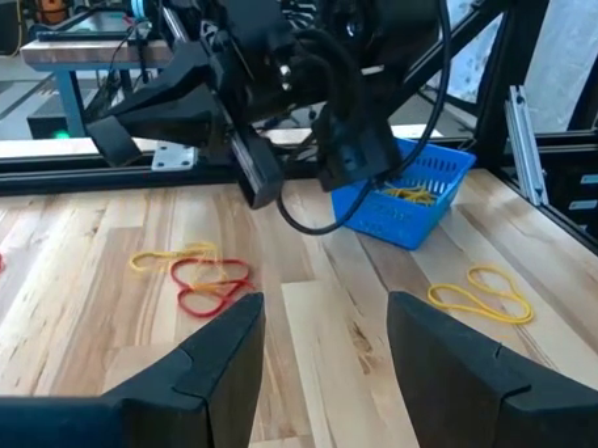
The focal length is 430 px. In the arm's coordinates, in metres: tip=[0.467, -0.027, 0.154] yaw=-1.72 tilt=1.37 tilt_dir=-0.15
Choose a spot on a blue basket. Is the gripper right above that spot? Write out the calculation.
Blue basket: pixel (396, 220)
Where the gripper would land: below the picture
Offset right in the picture: about 0.088 m
Offset up in the picture: about 0.271 m
Picture right, in the arm's axes = (cos(yaw), sin(yaw)) = (cos(-1.72), sin(-1.72)) = (-0.149, -0.989)
Picture up, in the arm's axes = (-sin(yaw), cos(yaw)) = (0.989, -0.149)
Move = offset right * picture right + offset up * picture up = 0.088 * (-0.149, -0.989) + 0.271 * (0.989, -0.149) = (0.255, -0.127) m
New position = tip + move = (0.467, -0.027) + (0.255, -0.127) = (0.722, -0.154) m
Distance to move = sqrt(0.255^2 + (-0.127)^2) = 0.285 m
Lined up (within 0.02 m)? 0.285 >= 0.02, so no
